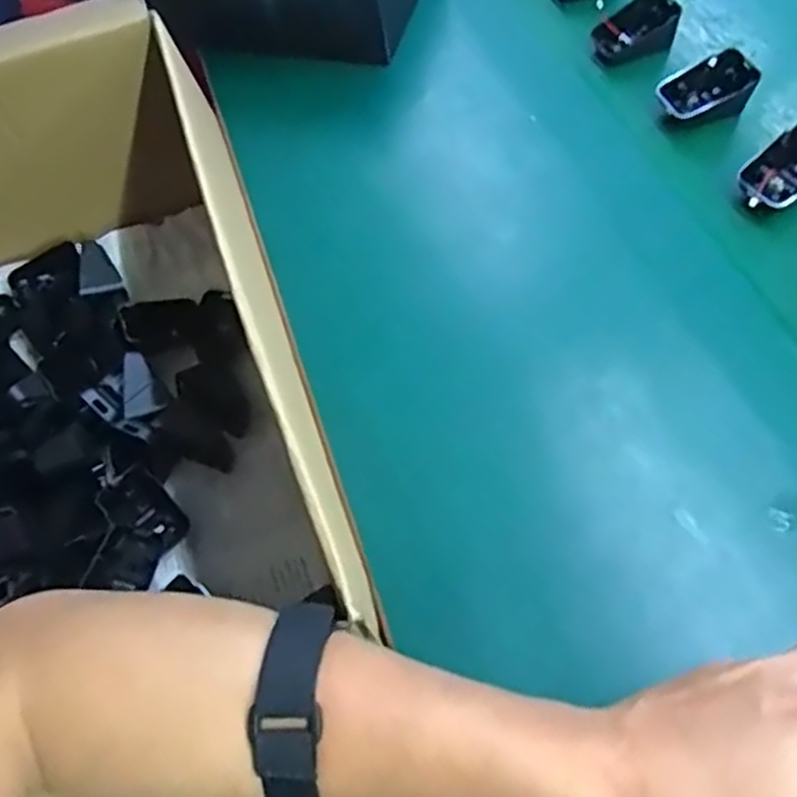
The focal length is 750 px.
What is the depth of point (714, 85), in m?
0.580
